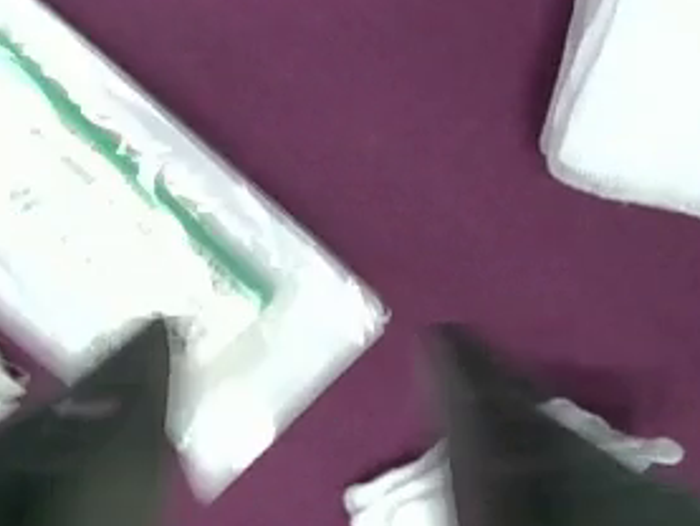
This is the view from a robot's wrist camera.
### Could you estimate how far the packet at pixel [69, 203] is from the camera?
21.3 cm

### What distance separates the point at [233, 484] from the packet at pixel [69, 203]?
8.3 cm

### Quick sanity check: the point at [233, 484] more than 30 cm out from the camera?
No

### Which is the closer of the two, the point at [440, 87] or the point at [491, 441]?
The point at [491, 441]

### Given 20 cm, is the point at [463, 362] nearer the camera than that?
Yes

### I'd like the distance from the camera to the point at [471, 87].
20.6 cm

### Please tell me the depth of the point at [696, 304] as seen from the camera.
22.9 cm

